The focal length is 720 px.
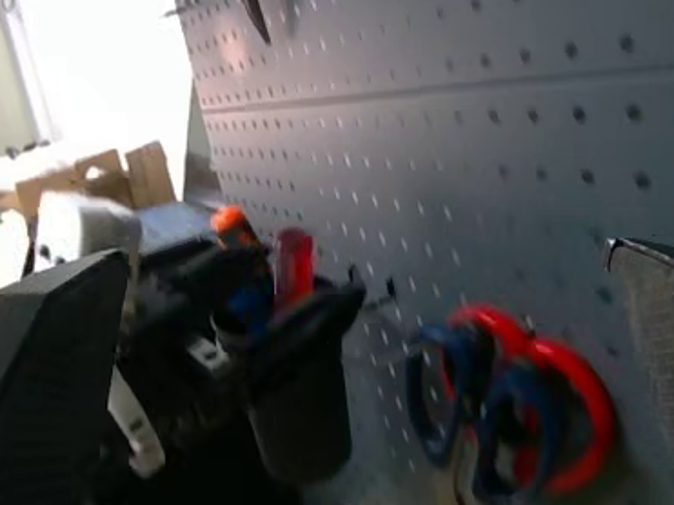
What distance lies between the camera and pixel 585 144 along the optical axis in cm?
26.4

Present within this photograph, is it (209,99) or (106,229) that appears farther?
(209,99)

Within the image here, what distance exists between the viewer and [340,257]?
19.26 inches

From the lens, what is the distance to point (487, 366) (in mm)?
327

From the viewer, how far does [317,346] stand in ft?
0.998

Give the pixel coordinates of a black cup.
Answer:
[298, 398]

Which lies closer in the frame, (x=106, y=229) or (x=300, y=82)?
(x=106, y=229)

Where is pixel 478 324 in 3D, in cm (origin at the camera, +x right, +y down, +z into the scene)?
(6.3, 3.2, 33.0)

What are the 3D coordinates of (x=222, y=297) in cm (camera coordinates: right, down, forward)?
(-4.9, 1.9, 30.8)

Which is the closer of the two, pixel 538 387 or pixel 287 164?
pixel 538 387

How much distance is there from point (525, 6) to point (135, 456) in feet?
0.739

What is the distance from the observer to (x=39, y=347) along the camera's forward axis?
74mm

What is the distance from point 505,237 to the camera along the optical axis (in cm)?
32.2

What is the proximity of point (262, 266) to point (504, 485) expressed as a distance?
160 millimetres

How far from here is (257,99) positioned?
0.542 m

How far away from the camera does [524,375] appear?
30.7 cm

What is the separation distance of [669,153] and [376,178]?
0.196 m

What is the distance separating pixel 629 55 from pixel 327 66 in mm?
217
